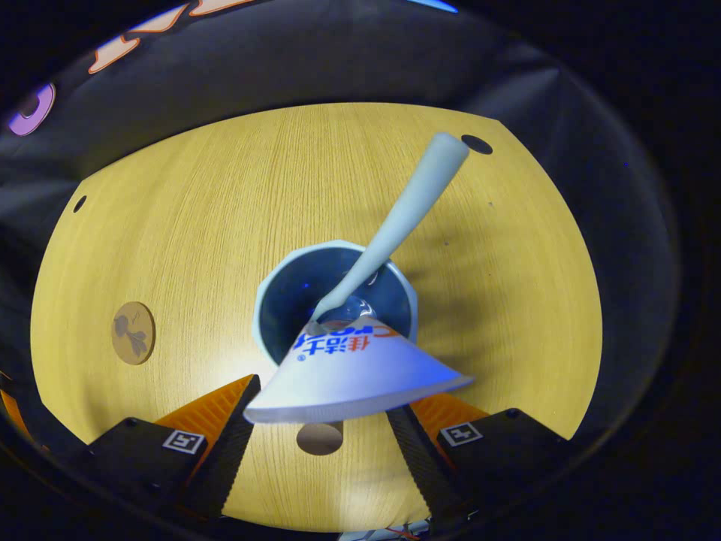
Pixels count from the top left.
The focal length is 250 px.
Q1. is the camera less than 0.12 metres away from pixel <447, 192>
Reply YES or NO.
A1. NO

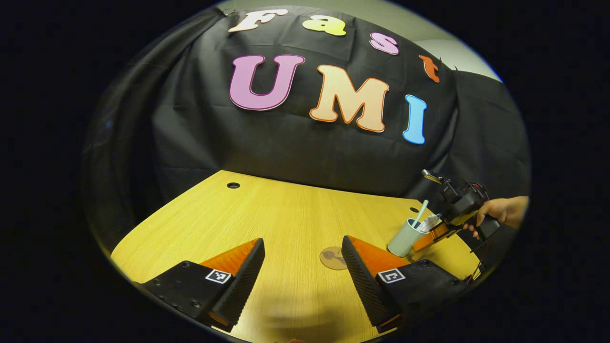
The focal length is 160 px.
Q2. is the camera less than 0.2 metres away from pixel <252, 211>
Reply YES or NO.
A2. NO

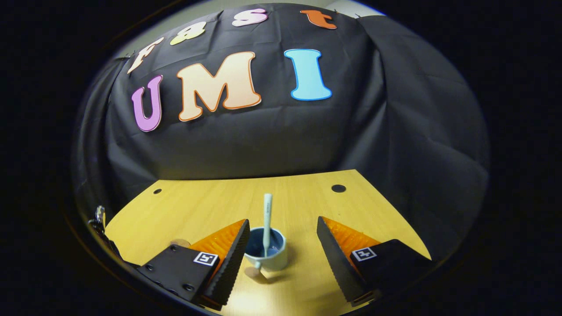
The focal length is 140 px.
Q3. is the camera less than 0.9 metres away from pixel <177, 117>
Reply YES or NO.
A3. YES

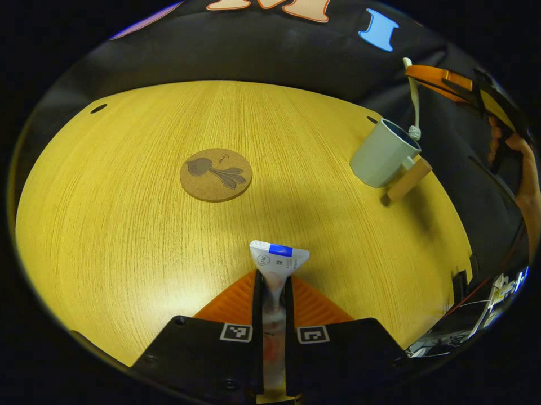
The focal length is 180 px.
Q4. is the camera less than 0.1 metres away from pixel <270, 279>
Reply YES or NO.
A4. NO

